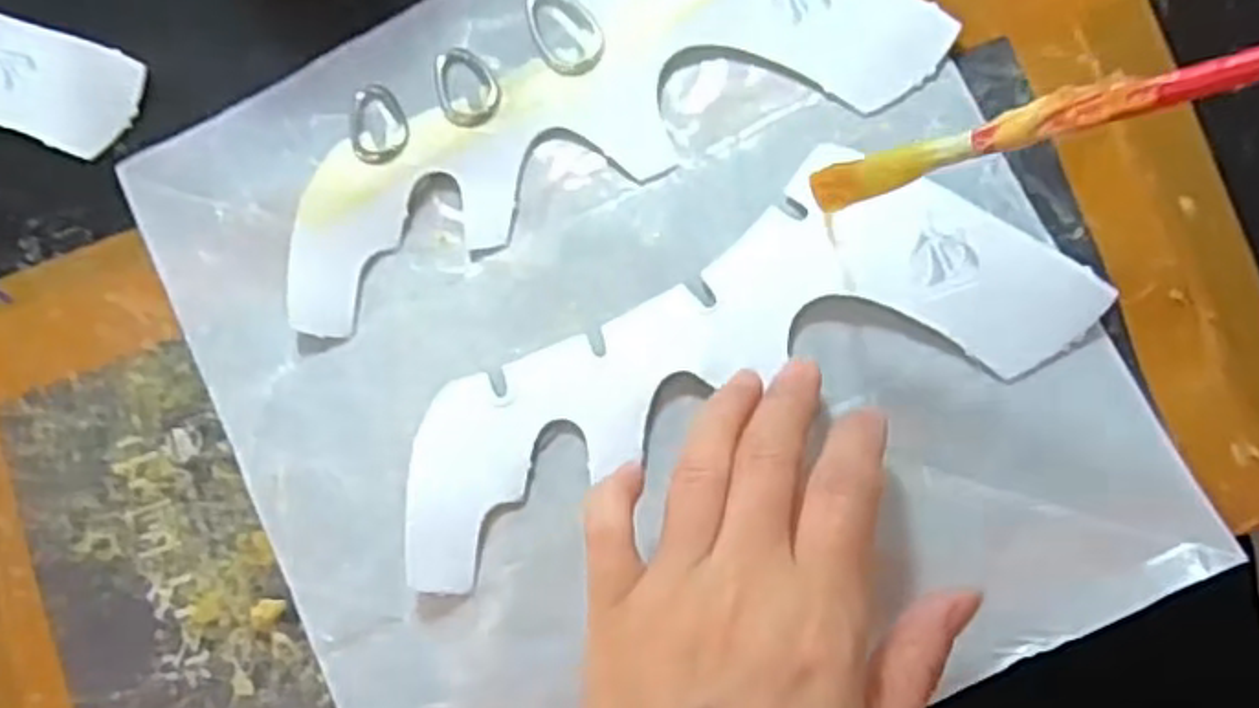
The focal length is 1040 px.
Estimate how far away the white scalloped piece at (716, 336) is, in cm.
31.8
